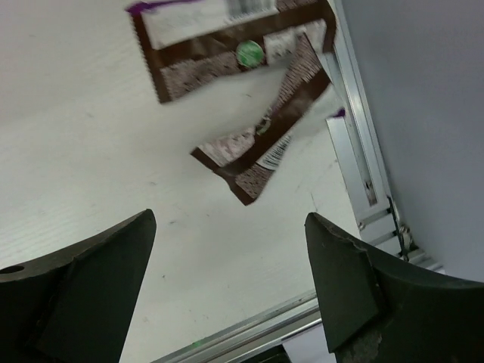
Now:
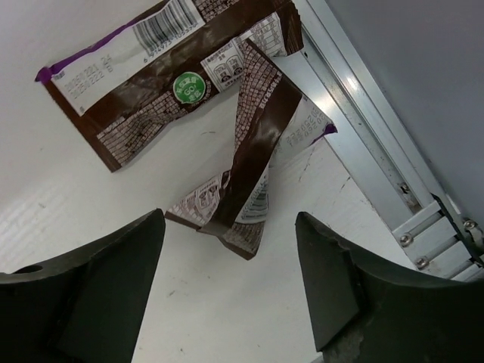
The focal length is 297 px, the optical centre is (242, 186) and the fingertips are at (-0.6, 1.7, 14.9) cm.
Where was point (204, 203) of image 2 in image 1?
[237, 144]
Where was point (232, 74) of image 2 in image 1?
[283, 54]
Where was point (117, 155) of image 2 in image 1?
[173, 90]
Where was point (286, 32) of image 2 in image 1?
[326, 37]
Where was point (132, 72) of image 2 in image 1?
[213, 28]
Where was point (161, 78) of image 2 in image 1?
[232, 39]
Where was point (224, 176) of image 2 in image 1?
[259, 127]
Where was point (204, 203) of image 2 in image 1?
[237, 143]
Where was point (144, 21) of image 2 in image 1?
out of view
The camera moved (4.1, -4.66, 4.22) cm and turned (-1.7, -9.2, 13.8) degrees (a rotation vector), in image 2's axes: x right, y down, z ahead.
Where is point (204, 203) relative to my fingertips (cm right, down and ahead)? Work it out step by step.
Same point in image 1: (237, 144)
Lens distortion: small
With the camera's turn undone = (237, 144) rotated by (1.7, 9.2, -13.8) degrees = (273, 131)
Shift in y = 131 − 203 = -72 px
Pixels from centre = 131 − 186 = -55 px
Depth = (focal length × move down − pixels from centre × move ahead) ÷ shift = (297 × (-4.66) − (-55) × 4.22) ÷ (-72) = (-1384.02 − (-232.1)) ÷ (-72) = -1151.92 ÷ (-72) = 16.0 cm
Right of the camera = (x − centre x) × depth ÷ focal length = (204 − 242) × 16.0 ÷ 297 = -2.0 cm
Down from the camera = (y − centre y) × depth ÷ focal length = (203 − 186) × 16.0 ÷ 297 = 0.9 cm
From the fingertips = (right, down, depth) − fingertips = (-2.0, 0.9, 16.0) − (-0.6, 1.7, 14.9) = (-1.4, -0.8, 1.1) cm
Between the fingers? maybe
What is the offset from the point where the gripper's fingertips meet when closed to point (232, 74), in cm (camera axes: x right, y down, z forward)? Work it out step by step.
Same point in image 1: (283, 54)
Lens distortion: small
With the camera's turn undone = (283, 54) rotated by (1.7, 9.2, -13.8) degrees = (298, 27)
Shift in x = 298 − 232 = 66 px
Pixels from centre = 298 − 242 = 56 px
Depth = (focal length × move right − pixels from centre × move ahead) ÷ shift = (297 × 4.1 − 56 × 4.22) ÷ 66 = (1217.7 − 236.32) ÷ 66 = 981.38 ÷ 66 = 14.9 cm
Right of the camera = (x − centre x) × depth ÷ focal length = (232 − 242) × 14.9 ÷ 297 = -0.5 cm
Down from the camera = (y − centre y) × depth ÷ focal length = (74 − 186) × 14.9 ÷ 297 = -5.6 cm
From the fingertips = (right, down, depth) − fingertips = (-0.5, -5.6, 14.9) − (-0.6, 1.7, 14.9) = (0.1, -7.3, 0.0) cm
Between the fingers? no
